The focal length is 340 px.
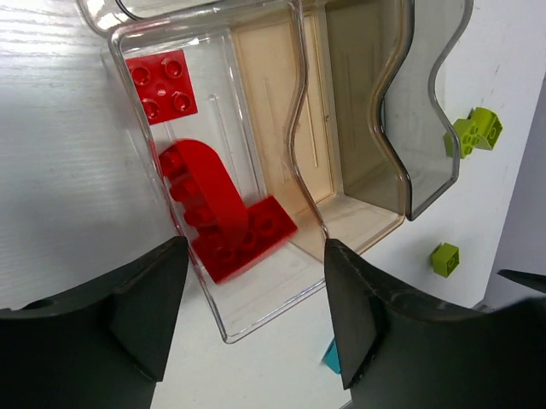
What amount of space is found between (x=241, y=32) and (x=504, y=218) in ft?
1.905

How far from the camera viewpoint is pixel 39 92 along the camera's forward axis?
0.155 meters

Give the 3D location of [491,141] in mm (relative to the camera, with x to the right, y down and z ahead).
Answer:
(278, -81, 408)

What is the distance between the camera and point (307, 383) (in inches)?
14.34

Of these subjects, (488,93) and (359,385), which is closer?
(359,385)

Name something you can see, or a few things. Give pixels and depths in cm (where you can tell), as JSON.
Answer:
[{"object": "tan bin", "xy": [299, 128], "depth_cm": 25.1}, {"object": "smoky bin", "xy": [401, 102], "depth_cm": 29.1}, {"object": "containers", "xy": [254, 325]}]

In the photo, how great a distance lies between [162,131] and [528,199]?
66.4 centimetres

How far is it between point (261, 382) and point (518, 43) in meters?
0.499

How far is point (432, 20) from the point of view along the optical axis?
243mm

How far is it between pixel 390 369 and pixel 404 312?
13 mm

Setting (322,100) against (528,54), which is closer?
(322,100)

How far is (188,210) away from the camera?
0.598ft

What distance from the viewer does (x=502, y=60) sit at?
0.403m

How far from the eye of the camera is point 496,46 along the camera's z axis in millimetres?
385

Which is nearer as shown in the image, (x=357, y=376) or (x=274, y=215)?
(x=357, y=376)

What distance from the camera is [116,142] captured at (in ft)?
0.592

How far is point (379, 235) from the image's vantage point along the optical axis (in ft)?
0.788

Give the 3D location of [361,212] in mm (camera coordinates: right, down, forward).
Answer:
(75, 4, 266)
